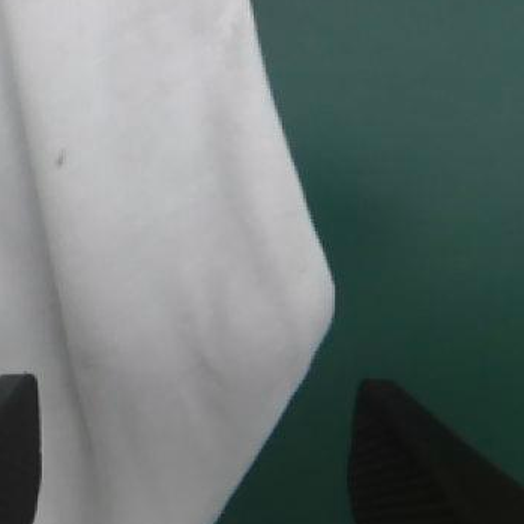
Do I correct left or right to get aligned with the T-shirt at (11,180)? Left
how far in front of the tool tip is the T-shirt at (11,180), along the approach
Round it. About 2 inches
